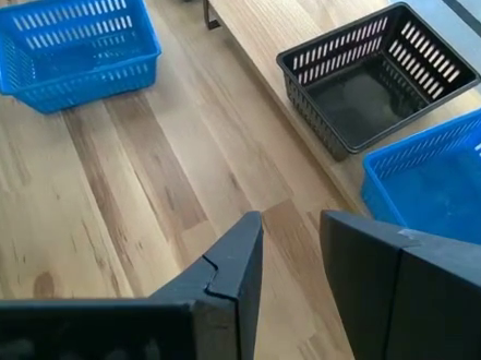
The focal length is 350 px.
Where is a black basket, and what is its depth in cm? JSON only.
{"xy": [375, 72], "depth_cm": 39.4}
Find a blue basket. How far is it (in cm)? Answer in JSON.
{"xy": [76, 49], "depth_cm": 41.6}
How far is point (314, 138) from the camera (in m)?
0.345
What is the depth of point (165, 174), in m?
0.357
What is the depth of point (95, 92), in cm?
37.3
